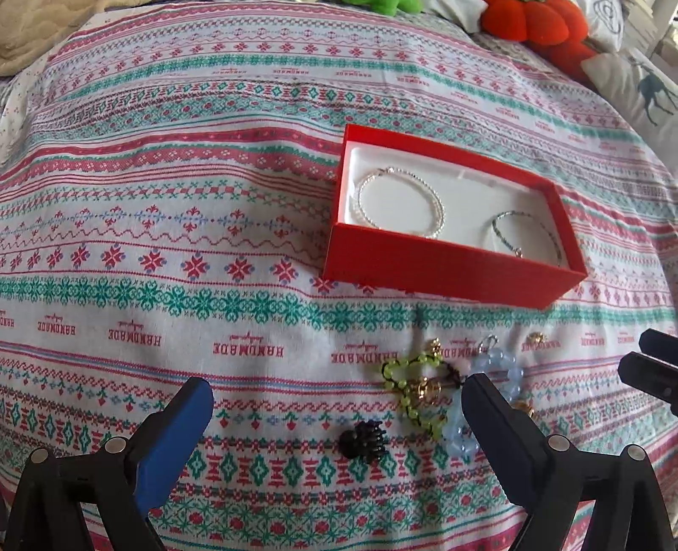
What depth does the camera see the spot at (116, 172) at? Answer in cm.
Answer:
20.2
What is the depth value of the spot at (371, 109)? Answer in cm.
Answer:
26.9
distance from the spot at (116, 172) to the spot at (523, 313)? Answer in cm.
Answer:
35.3
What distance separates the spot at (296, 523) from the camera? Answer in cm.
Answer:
12.7
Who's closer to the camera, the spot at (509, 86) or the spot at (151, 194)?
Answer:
spot at (151, 194)
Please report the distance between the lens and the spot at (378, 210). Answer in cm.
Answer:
19.3
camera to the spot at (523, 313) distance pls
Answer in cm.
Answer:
21.2
